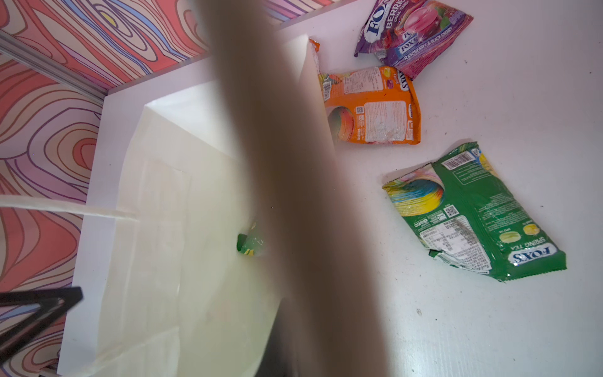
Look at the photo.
Q: For someone facing the lens head-on, which arm, right or left, could reach the green pouch at (461, 211) without crossing their body?
A: Left.
Q: After applying np.flipud to the image, which would appear higher, the green pouch at (461, 211) or the orange pouch at (371, 104)?
A: The green pouch.
